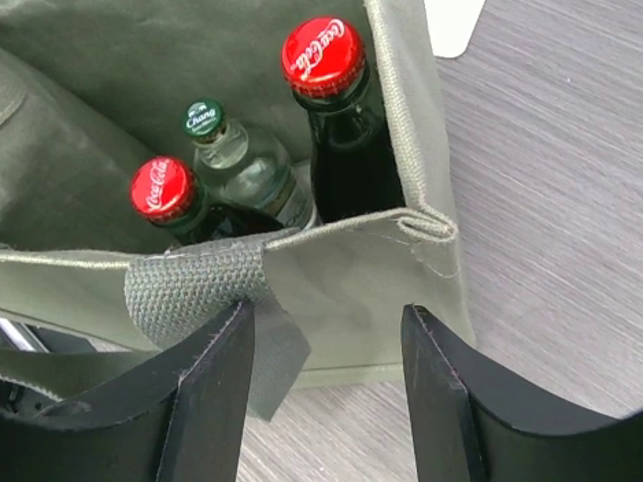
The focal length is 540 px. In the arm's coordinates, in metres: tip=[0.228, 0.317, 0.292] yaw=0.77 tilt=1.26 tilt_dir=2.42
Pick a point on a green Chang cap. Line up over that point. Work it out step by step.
Green Chang cap: pixel (204, 118)
Spot straight below the gripper: (418, 411)
Error right in the image ≈ -0.101 m
Error up in the image ≈ 0.151 m
Image right, in the arm's axes = (cos(yaw), sin(yaw)) = (cos(0.77), sin(0.77)) = (0.718, 0.696)
Image up, in the arm's axes = (-sin(yaw), cos(yaw)) = (-0.696, 0.718)
Move = error right × image right + error up × image up = -0.101 × (0.718, 0.696) + 0.151 × (-0.696, 0.718) = (-0.178, 0.038) m
Goal = tip + move = (0.228, 0.317) + (-0.178, 0.038) = (0.050, 0.355) m
Length of the move = √((-0.178)² + 0.038²) = 0.182 m
Lined up already (within 0.02 m)? 0.182 ≥ 0.02, so no
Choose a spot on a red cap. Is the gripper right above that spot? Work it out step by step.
Red cap: pixel (324, 51)
Spot straight below the gripper: (418, 411)
Error right in the image ≈ 0.002 m
Error up in the image ≈ 0.083 m
Image right, in the arm's axes = (cos(yaw), sin(yaw)) = (cos(0.77), sin(0.77)) = (0.718, 0.696)
Image up, in the arm's axes = (-sin(yaw), cos(yaw)) = (-0.696, 0.718)
Move = error right × image right + error up × image up = 0.002 × (0.718, 0.696) + 0.083 × (-0.696, 0.718) = (-0.056, 0.061) m
Goal = tip + move = (0.228, 0.317) + (-0.056, 0.061) = (0.172, 0.378) m
Length of the move = √((-0.056)² + 0.061²) = 0.083 m
Lined up (within 0.02 m)? 0.083 ≥ 0.02, so no
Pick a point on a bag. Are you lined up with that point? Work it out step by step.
Bag: pixel (167, 22)
Spot straight below the gripper: (418, 411)
Error right in the image ≈ -0.110 m
Error up in the image ≈ 0.191 m
Image right, in the arm's axes = (cos(yaw), sin(yaw)) = (cos(0.77), sin(0.77)) = (0.718, 0.696)
Image up, in the arm's axes = (-sin(yaw), cos(yaw)) = (-0.696, 0.718)
Move = error right × image right + error up × image up = -0.110 × (0.718, 0.696) + 0.191 × (-0.696, 0.718) = (-0.212, 0.061) m
Goal = tip + move = (0.228, 0.317) + (-0.212, 0.061) = (0.016, 0.378) m
Length of the move = √((-0.212)² + 0.061²) = 0.221 m
Lined up (within 0.02 m)? 0.221 ≥ 0.02, so no
